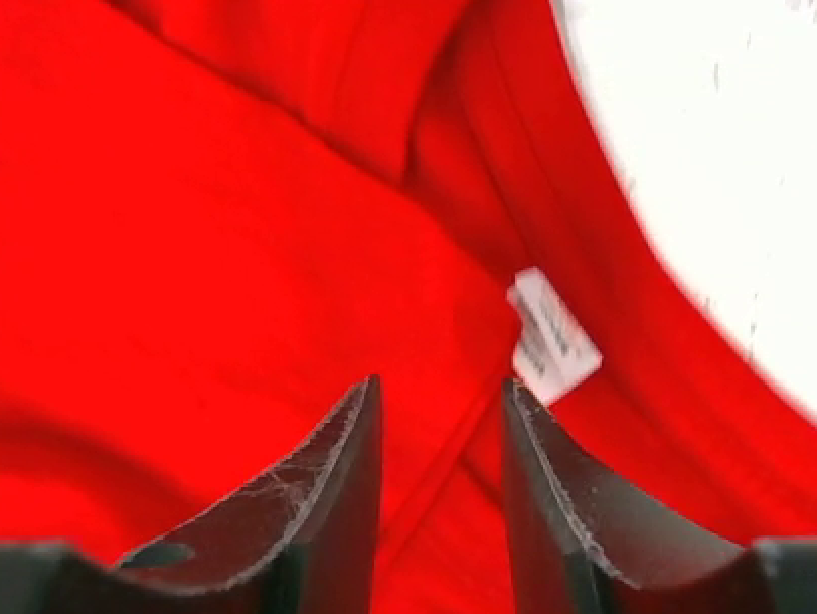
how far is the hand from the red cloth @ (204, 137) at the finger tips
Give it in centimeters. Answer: The straight-line distance between the gripper tips and the red cloth @ (204, 137) is 9.3 centimeters.
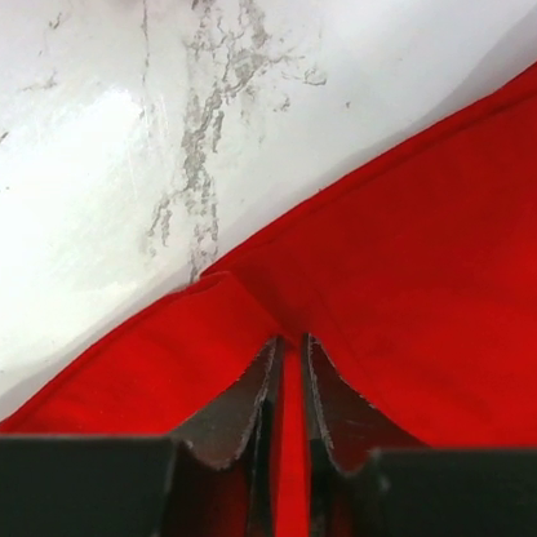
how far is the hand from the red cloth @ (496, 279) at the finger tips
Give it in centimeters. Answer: The straight-line distance between the gripper tips and the red cloth @ (496, 279) is 7.3 centimeters.
